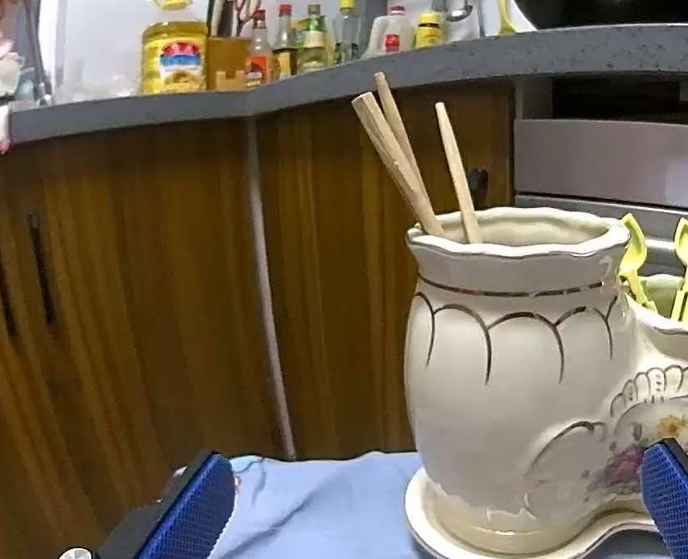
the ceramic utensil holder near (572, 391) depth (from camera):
151 millimetres
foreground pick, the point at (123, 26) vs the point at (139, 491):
the point at (139, 491)
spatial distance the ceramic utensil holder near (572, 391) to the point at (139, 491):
790 millimetres
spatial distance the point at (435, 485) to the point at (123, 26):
1302 millimetres
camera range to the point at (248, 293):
861 millimetres
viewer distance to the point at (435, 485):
197 millimetres
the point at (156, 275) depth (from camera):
739 millimetres
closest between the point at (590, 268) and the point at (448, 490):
the point at (590, 268)
